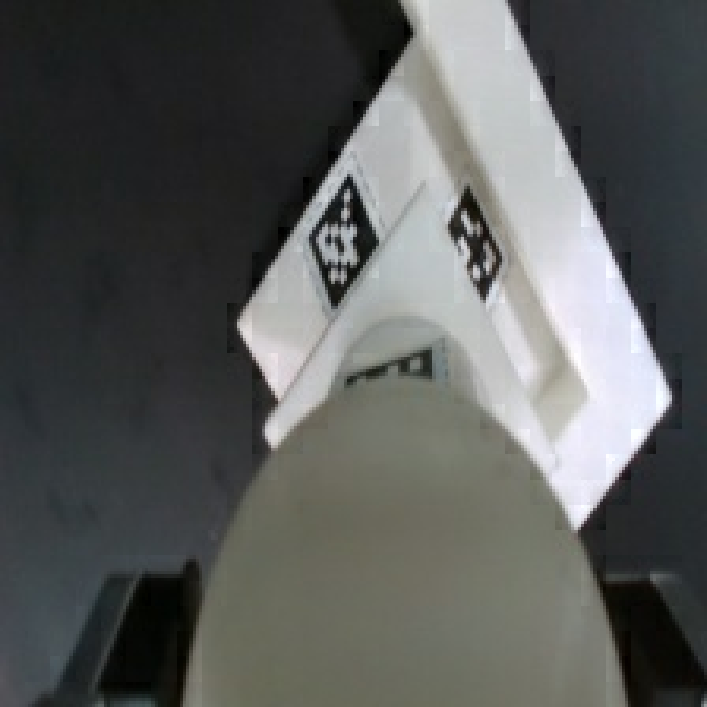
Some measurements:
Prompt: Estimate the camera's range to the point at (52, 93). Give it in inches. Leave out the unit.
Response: 7.2

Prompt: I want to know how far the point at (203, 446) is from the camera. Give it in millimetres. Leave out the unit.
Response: 204

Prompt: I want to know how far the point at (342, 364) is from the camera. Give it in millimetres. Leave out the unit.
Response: 130

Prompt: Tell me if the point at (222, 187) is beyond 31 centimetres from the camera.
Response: No.

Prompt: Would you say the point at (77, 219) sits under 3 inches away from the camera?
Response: No.

